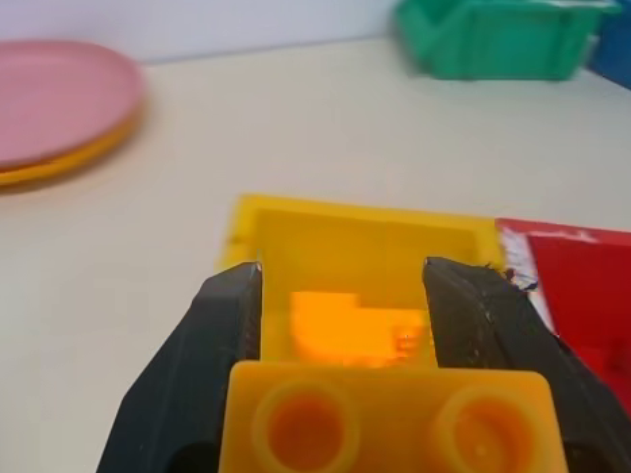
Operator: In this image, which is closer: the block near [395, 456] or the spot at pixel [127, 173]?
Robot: The block near [395, 456] is closer to the camera.
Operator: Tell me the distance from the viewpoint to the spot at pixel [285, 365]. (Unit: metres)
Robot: Roughly 0.062 m from the viewpoint.
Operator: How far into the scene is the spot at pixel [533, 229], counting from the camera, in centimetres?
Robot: The depth is 26.3 cm.
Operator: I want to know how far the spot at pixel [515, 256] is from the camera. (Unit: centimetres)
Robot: Depth: 25.0 cm.
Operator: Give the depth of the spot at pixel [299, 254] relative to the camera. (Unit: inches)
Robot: Somewhere near 11.0 in.
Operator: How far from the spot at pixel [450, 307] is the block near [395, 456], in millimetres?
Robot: They're about 38 mm apart.
